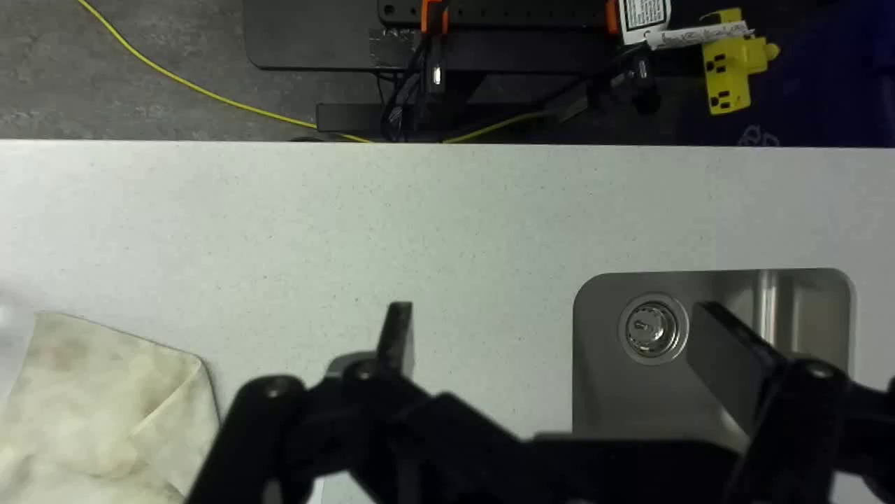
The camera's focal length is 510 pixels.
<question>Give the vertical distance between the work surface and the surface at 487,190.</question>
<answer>About 0.0 cm</answer>
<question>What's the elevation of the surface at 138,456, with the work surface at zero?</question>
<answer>About 1.6 cm</answer>
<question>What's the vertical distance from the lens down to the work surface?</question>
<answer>About 59.6 cm</answer>
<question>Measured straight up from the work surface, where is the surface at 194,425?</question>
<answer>About 2.3 cm</answer>
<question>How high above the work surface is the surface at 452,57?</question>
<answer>About 1.7 cm</answer>
